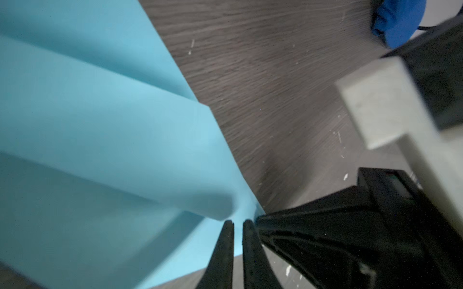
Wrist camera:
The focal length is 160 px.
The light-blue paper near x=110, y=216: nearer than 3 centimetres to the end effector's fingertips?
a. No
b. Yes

a

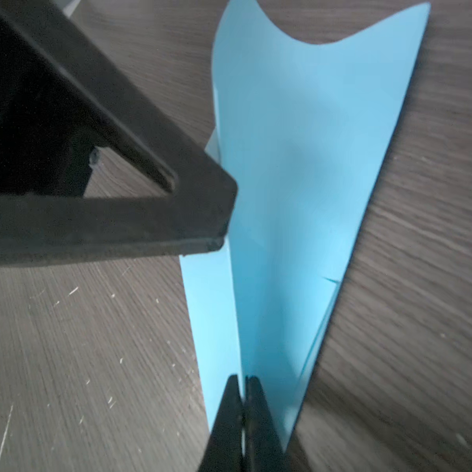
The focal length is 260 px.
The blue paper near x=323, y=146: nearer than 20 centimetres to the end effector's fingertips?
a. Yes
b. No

a

